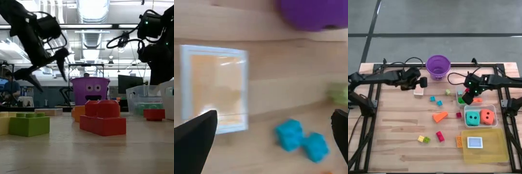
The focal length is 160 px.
left or right of the gripper, the small framed card seen at (214, 87)?
=> Left
What is the depth gap between the gripper fingertips and the small framed card seen at (214, 87), along the approach direction only? A rough figure will do.
=> Roughly 0.06 meters
